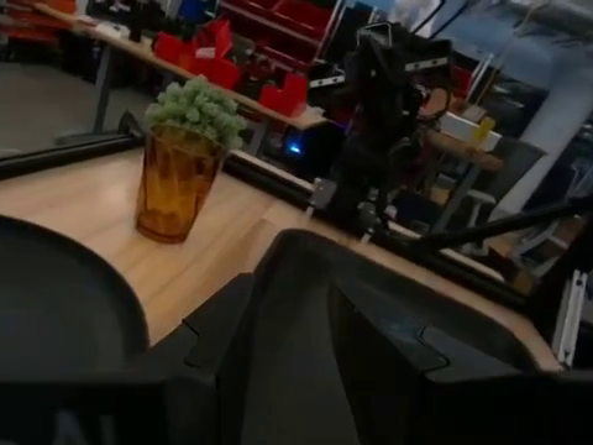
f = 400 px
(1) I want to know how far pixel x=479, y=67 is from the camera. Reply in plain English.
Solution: From the lens, pixel x=479, y=67 is about 355.4 centimetres away.
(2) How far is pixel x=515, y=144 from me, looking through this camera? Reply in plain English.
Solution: Seen from the camera, pixel x=515, y=144 lies at a depth of 208.1 centimetres.
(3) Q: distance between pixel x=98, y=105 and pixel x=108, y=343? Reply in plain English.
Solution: The segment joining pixel x=98, y=105 and pixel x=108, y=343 has a length of 276.3 centimetres.
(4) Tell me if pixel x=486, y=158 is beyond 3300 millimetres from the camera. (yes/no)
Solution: No
